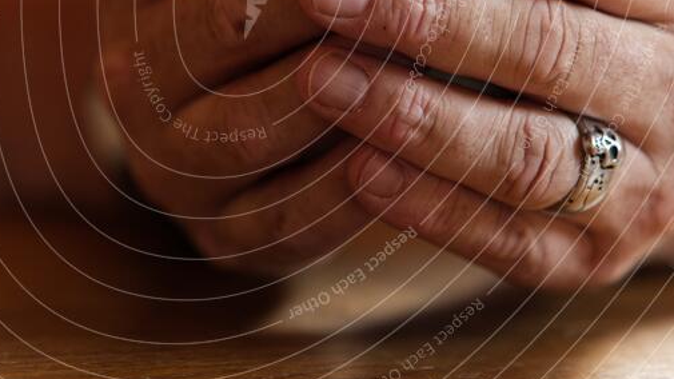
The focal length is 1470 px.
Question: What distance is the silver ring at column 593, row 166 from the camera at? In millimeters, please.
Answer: 350 millimeters

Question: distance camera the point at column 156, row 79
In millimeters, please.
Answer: 379 millimeters

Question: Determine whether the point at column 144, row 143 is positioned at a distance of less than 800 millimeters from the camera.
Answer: yes

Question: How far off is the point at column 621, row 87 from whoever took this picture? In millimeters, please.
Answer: 351 millimeters

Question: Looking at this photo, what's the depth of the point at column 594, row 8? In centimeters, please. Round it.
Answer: 35 centimeters

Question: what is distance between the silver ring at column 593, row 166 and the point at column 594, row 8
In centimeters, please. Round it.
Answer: 4 centimeters

